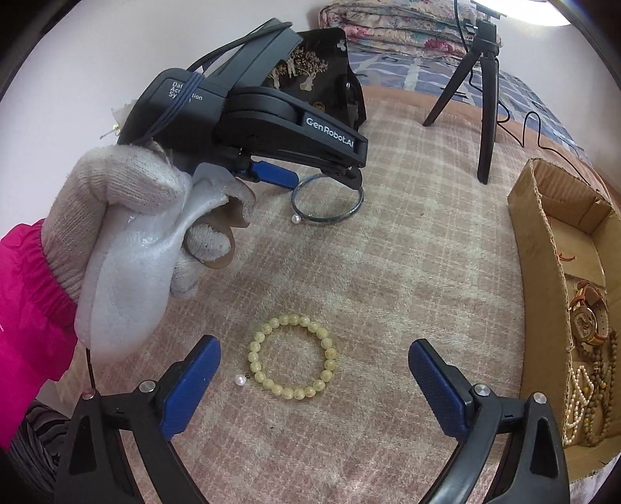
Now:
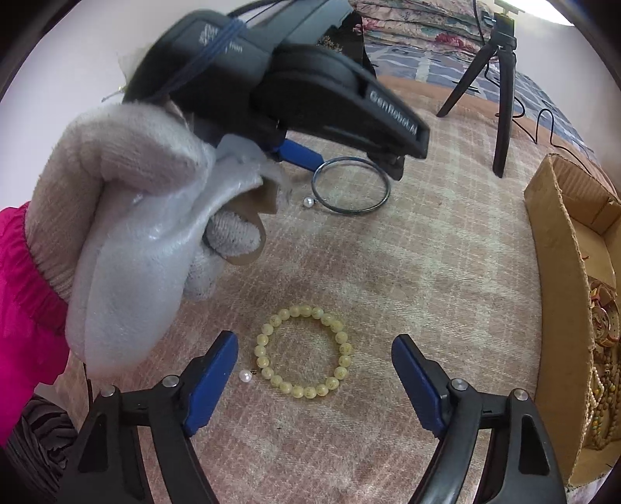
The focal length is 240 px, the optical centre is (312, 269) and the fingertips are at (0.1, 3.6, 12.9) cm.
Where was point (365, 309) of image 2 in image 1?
[349, 316]
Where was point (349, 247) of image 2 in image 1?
[334, 259]
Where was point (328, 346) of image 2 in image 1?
[314, 352]
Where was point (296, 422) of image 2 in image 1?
[287, 421]
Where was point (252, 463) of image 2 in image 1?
[248, 461]
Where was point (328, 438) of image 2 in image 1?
[317, 436]
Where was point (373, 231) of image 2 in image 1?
[356, 243]
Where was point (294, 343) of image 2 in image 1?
[283, 349]
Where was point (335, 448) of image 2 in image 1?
[324, 445]
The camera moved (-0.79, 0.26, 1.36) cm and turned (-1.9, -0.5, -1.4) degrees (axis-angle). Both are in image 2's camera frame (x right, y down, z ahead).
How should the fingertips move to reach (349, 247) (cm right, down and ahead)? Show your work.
Same point in image 1: (334, 259)
Lens distortion: small
With the camera's turn undone = (334, 259) rotated by (1.9, 0.5, 1.4) degrees = (336, 252)
Disparity in x = 336 - 349 = -13 px
Pixels from centre = 336 - 312 = 24 px
Depth = (focal length * move right - pixels from centre * move ahead) / disparity = (240 * (-0.79) - 24 * 1.36) / (-13) = (-189.6 - 32.64) / (-13) = -222.24 / (-13) = 17.1 cm
Right of the camera = (x - centre x) * depth / focal length = (349 - 312) * 17.1 / 240 = 2.6 cm
Down from the camera = (y - centre y) * depth / focal length = (247 - 269) * 17.1 / 240 = -1.6 cm
Offset = (right, down, depth) - fingertips = (2.6, -1.6, 17.1) - (0.1, 3.6, 12.9) = (2.5, -5.2, 4.2) cm
Would closing now pinch that exact spot? no
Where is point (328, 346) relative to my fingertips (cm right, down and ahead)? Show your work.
Same point in image 1: (314, 352)
Lens distortion: small
With the camera's turn undone = (314, 352) rotated by (1.9, 0.5, 1.4) degrees = (314, 343)
Disparity in x = 314 - 328 = -14 px
Pixels from centre = 314 - 312 = 2 px
Depth = (focal length * move right - pixels from centre * move ahead) / disparity = (240 * (-0.79) - 2 * 1.36) / (-14) = (-189.6 - 2.72) / (-14) = -192.32 / (-14) = 13.7 cm
Right of the camera ≈ 0.9 cm
Down from the camera ≈ 4.6 cm
Offset = (right, down, depth) - fingertips = (0.9, 4.6, 13.7) - (0.1, 3.6, 12.9) = (0.8, 1.0, 0.8) cm
Would closing now pinch that exact spot? maybe
